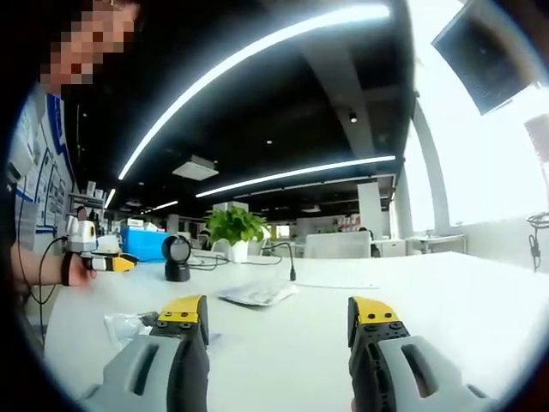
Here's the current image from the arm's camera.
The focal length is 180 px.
How far away from the viewer does the spot at x=274, y=115 sit, in meters? Number only.
Answer:
2.67
How far away from the viewer does the spot at x=298, y=132 sit, in meters? Number only.
Answer:
3.11
How far away from the viewer does the spot at x=226, y=96 sit, in meters? Number only.
Answer:
2.18
How far away from the viewer does the spot at x=250, y=355 sit, in meters? Number only.
Answer:
0.15
How far away from the viewer does the spot at x=411, y=244 sit, in meters? Number only.
Answer:
2.01
How far away from the viewer does the spot at x=202, y=339 sit, in meters? Number only.
Answer:
0.07
